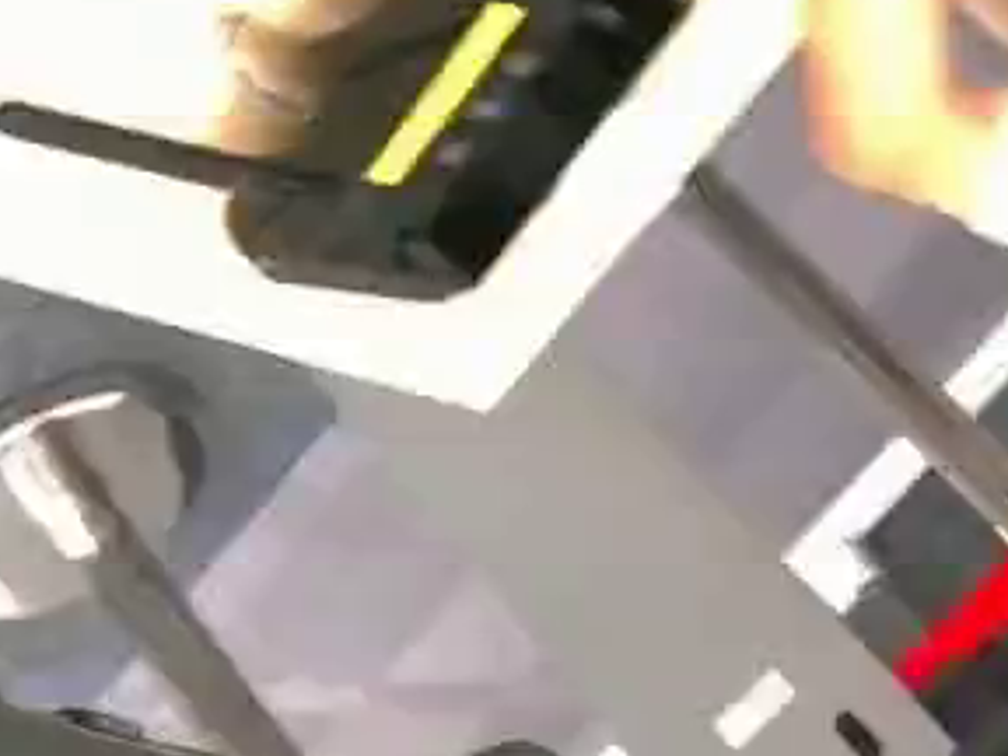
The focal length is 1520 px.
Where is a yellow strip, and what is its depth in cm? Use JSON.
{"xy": [502, 15], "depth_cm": 49.8}
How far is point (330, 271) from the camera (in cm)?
54.3
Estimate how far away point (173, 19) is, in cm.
49.2
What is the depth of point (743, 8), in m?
0.718
